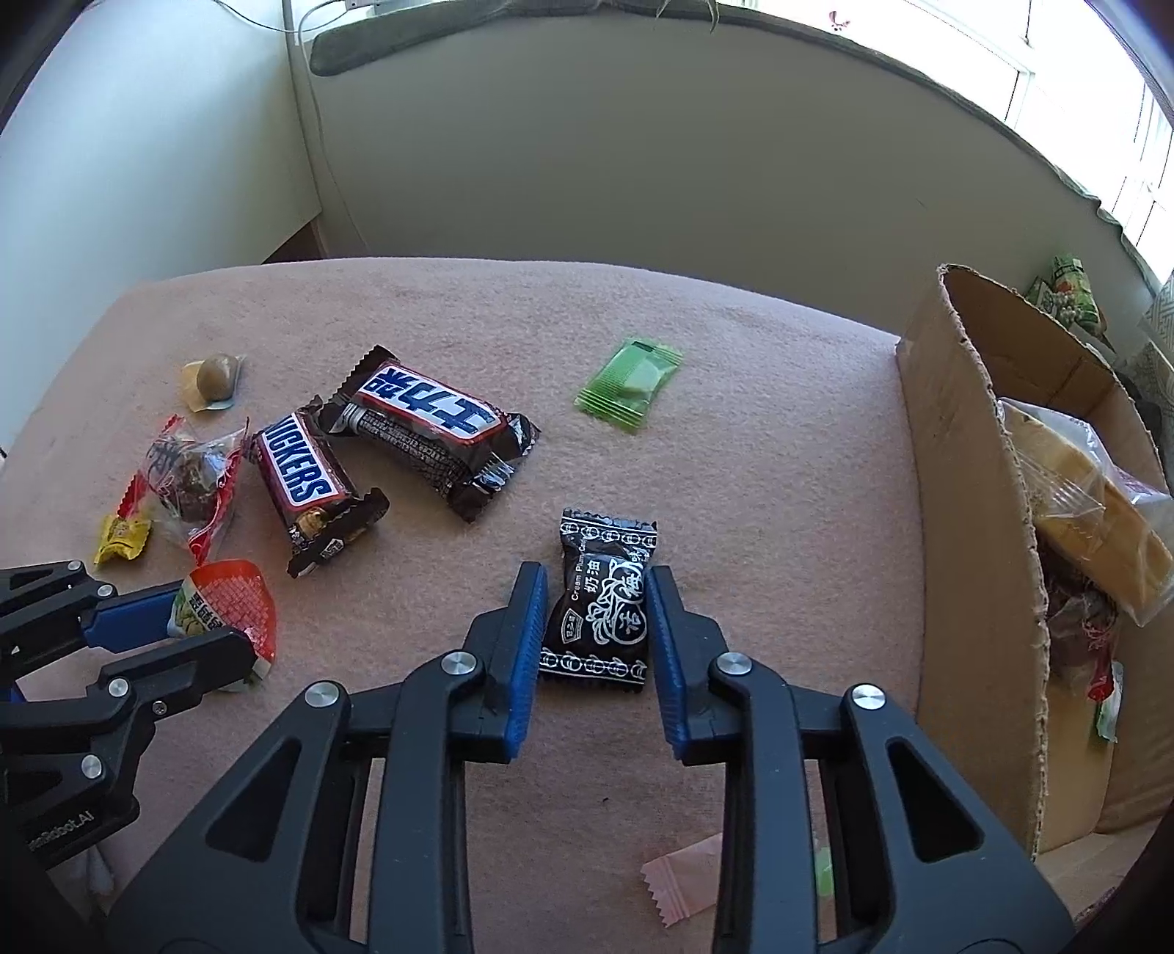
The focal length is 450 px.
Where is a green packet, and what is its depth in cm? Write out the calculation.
Pixel: (631, 386)
Endpoints: (604, 365), (654, 397)
Apparent span = √((654 − 604)² + (397 − 365)²) = 59 px
Real span ≈ 2.3 cm
Depth = focal length × real span / apparent span = 450 × 2.3 / 59 = 17.5 cm
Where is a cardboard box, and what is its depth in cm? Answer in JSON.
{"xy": [968, 529], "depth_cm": 10.1}
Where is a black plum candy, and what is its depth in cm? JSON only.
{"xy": [598, 606], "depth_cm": 11.4}
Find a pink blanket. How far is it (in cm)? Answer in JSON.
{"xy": [734, 382], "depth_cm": 17.5}
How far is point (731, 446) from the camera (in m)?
0.16
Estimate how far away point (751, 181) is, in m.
0.47
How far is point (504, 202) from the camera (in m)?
0.55
